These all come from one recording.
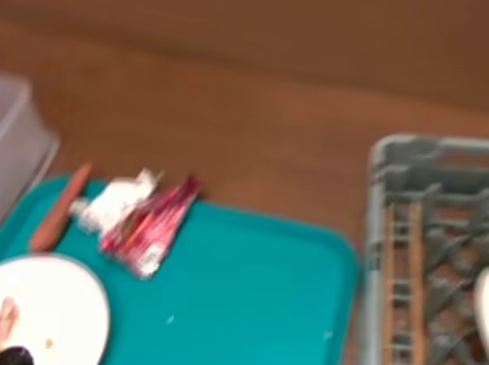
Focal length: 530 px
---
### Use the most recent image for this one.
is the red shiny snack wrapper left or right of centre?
left

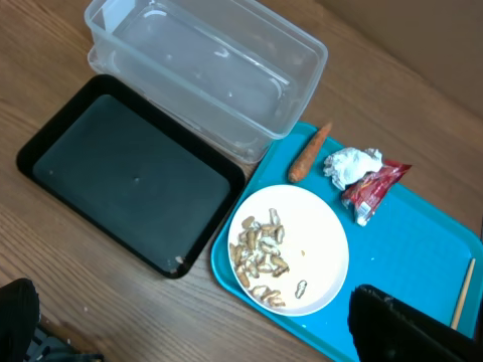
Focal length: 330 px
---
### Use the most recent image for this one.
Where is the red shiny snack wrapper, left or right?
right

